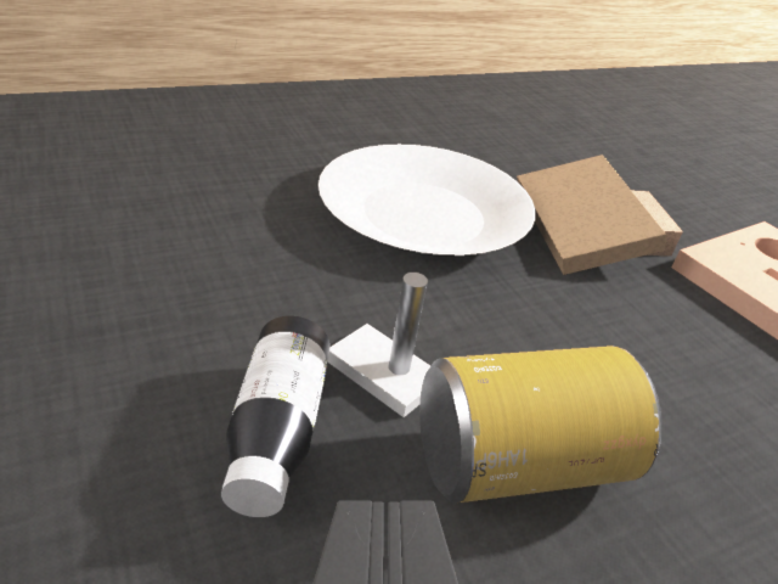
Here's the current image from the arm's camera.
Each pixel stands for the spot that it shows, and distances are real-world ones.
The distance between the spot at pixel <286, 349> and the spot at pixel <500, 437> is 12.8 cm.
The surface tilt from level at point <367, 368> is 1°.
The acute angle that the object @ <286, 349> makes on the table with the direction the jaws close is 86°.
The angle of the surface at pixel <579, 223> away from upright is 71°.
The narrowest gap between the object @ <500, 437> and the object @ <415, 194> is 13.8 cm.
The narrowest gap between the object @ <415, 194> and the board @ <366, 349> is 8.0 cm.
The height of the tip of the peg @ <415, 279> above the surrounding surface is 6.9 cm.
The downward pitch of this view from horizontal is 37°.
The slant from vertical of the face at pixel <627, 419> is 46°.
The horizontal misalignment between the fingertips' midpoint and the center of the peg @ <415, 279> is 23.8 cm.
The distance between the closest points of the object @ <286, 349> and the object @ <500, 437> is 5.6 cm.
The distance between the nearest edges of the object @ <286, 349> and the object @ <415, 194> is 12.4 cm.
